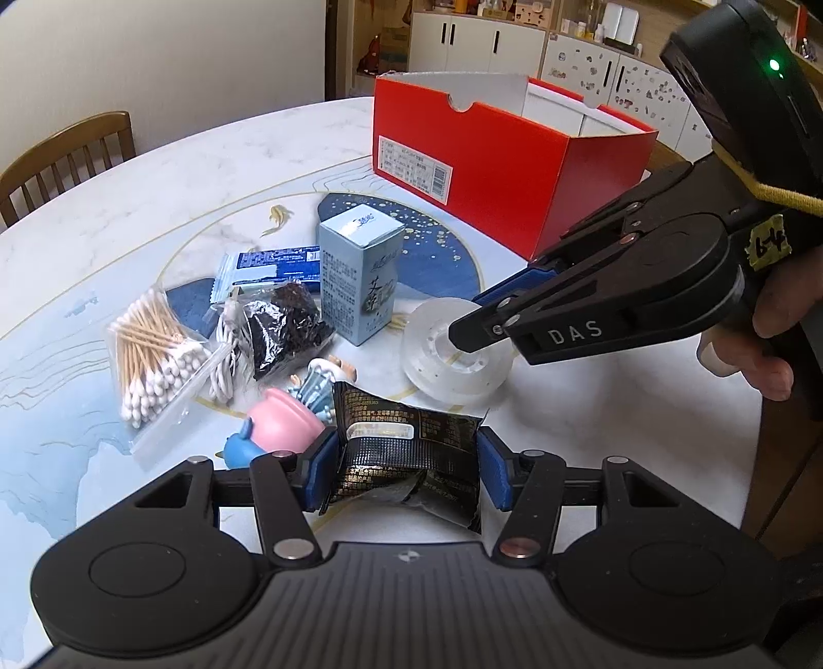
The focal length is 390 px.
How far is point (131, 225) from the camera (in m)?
0.303
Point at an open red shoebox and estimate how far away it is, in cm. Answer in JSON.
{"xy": [515, 170], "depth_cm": 25.9}
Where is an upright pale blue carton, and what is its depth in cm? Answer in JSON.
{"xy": [360, 281], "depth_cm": 18.6}
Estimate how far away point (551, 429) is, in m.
0.195
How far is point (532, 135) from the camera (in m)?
0.232
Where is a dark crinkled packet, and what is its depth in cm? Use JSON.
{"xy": [286, 330], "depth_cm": 19.0}
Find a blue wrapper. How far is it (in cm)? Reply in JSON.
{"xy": [273, 265], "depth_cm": 24.5}
